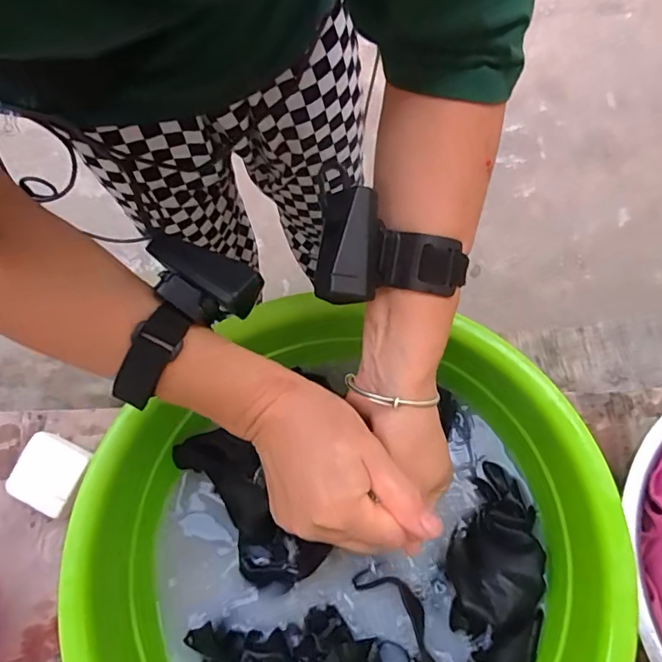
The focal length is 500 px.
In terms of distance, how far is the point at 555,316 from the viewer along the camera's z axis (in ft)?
3.81

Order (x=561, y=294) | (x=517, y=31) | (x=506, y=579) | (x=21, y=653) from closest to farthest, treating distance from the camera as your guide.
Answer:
(x=517, y=31), (x=506, y=579), (x=21, y=653), (x=561, y=294)

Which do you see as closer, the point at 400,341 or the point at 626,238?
the point at 400,341

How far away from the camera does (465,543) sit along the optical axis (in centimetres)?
44.5

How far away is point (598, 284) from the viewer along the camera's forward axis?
1.14 metres

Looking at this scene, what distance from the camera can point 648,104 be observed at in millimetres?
1374

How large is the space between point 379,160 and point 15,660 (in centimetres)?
62.1

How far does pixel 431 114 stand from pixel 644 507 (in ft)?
1.26

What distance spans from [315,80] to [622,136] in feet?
3.82

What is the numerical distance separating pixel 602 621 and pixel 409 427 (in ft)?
0.68

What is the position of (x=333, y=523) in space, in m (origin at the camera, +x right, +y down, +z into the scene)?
(0.002, 0.106, 0.281)

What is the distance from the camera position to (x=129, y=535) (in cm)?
44.6

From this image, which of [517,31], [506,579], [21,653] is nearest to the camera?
[517,31]

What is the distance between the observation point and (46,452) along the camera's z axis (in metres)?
0.58

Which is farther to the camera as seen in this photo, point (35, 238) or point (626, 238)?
point (626, 238)

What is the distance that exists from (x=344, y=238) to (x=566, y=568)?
1.076ft

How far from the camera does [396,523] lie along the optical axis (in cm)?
29.0

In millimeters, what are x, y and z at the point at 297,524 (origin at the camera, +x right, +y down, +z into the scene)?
(-19, 112, 295)

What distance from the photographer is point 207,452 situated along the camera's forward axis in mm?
465

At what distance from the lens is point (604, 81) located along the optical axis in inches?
54.64

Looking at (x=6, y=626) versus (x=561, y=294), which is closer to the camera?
(x=6, y=626)

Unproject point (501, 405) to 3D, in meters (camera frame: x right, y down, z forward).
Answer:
(0.152, 0.065, 0.441)

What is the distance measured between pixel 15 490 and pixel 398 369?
0.48 metres
